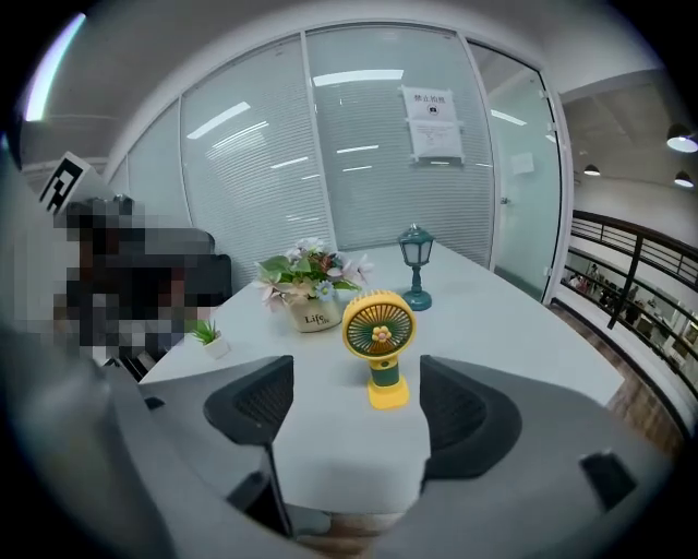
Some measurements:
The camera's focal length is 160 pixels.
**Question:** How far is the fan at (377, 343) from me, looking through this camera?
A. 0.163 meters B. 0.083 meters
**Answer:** A.

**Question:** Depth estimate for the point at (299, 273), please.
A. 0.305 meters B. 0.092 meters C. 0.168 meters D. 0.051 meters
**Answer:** A.

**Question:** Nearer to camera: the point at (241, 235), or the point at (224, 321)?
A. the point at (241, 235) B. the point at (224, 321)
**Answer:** B.

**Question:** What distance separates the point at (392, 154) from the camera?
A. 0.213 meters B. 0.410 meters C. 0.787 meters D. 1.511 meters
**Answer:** C.

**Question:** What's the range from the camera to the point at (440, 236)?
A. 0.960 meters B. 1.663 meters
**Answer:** A.

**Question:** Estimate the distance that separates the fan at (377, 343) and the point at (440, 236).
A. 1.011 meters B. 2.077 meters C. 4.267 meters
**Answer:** A.

